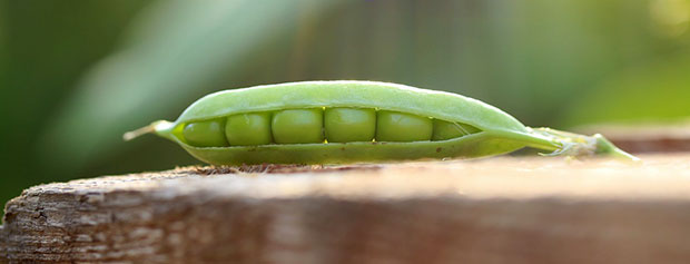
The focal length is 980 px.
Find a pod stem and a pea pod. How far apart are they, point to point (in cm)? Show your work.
Pod stem: at (582, 144), depth ≈ 16.3 cm
Pea pod: at (365, 147), depth ≈ 15.8 cm
Offset in the image plane ≈ 3.6 cm
Depth offset = 16.3 − 15.8 = 0.5 cm
Distance = √(offset in the image plane² + depth offset²) = √(3.6² + 0.5²) = 3.6 cm
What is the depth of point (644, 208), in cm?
10.1
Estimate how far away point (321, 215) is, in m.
0.11
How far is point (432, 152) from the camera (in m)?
0.16
